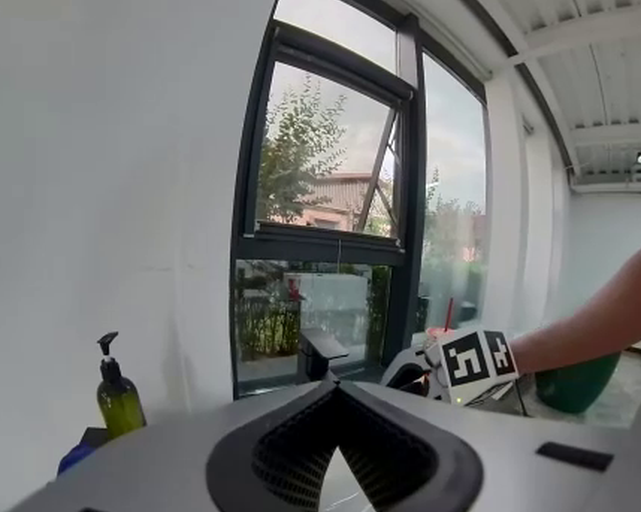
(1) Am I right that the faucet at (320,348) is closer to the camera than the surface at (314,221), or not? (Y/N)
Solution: Y
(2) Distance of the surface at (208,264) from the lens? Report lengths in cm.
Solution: Roughly 40.1 centimeters.
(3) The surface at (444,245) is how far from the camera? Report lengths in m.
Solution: Roughly 1.341 meters from the viewpoint.
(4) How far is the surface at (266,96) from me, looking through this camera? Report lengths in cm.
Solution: Depth: 68.3 centimeters.
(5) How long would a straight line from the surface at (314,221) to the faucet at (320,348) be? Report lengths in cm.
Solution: Roughly 63.5 centimeters.
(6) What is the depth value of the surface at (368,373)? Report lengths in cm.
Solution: Approximately 101.7 centimeters.
